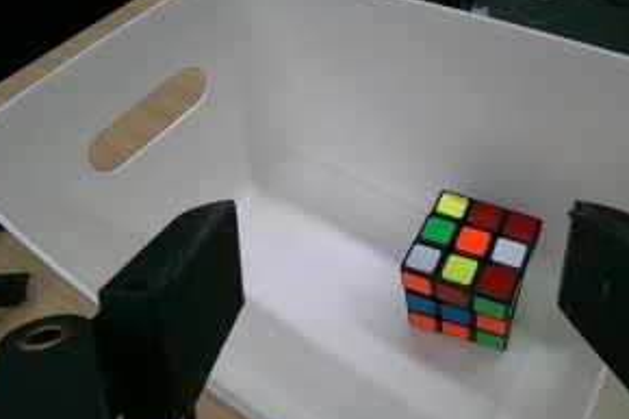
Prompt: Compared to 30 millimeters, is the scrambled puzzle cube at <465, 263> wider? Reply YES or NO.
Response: YES

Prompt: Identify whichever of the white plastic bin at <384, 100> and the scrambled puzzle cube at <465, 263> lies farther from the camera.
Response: The white plastic bin

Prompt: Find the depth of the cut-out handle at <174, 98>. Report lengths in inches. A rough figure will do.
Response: 17 inches

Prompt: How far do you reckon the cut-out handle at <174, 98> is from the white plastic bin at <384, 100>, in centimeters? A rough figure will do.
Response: 25 centimeters

